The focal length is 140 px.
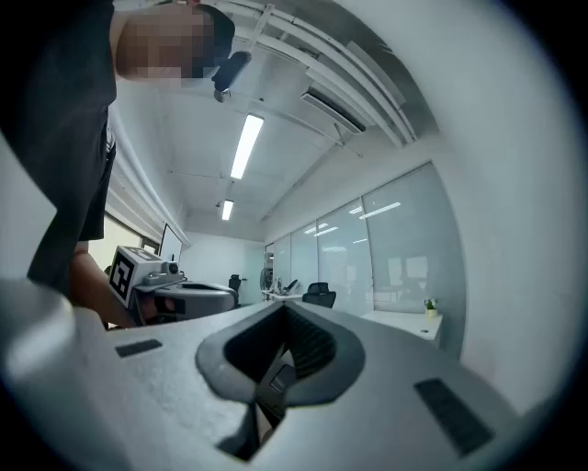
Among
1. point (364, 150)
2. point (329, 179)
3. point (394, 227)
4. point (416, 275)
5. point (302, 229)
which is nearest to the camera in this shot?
point (416, 275)

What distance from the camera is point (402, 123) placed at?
3.494ft

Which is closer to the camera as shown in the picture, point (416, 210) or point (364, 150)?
point (416, 210)

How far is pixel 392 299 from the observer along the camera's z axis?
1.374m

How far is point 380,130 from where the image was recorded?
64.38 inches

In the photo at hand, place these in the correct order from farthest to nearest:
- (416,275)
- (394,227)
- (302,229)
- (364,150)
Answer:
(302,229)
(364,150)
(394,227)
(416,275)

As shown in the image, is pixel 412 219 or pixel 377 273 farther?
pixel 377 273

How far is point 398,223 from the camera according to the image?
1.454 metres

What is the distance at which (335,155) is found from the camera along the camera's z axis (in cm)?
252.5

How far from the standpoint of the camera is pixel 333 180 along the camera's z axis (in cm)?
254.0

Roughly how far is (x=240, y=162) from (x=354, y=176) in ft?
6.062

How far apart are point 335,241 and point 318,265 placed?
635 millimetres

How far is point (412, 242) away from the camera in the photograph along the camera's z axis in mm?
1286

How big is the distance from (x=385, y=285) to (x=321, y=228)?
160.4 centimetres

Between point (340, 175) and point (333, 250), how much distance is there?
139.8 centimetres

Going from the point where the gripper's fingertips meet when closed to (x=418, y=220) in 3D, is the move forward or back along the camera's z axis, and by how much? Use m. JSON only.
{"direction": "forward", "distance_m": 1.132}

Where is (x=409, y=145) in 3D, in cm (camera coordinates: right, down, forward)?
(149.7, -113.1, 129.6)

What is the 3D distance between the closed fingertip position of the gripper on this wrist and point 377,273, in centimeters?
193.7

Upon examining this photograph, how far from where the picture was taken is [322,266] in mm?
2588

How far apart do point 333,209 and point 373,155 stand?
44.72 inches

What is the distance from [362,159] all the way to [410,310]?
223.4 centimetres

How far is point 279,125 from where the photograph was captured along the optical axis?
6.287 ft

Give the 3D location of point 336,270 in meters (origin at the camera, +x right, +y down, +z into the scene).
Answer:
(0.739, 0.637, 2.254)

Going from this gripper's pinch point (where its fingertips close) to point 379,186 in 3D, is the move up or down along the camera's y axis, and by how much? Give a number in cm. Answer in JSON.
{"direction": "up", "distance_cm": 71.1}

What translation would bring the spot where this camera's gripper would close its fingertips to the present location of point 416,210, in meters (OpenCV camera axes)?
(1.415, -0.319, 1.158)

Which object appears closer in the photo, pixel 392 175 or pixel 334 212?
pixel 392 175

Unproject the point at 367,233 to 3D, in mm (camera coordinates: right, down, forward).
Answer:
(1063, -4, 1832)
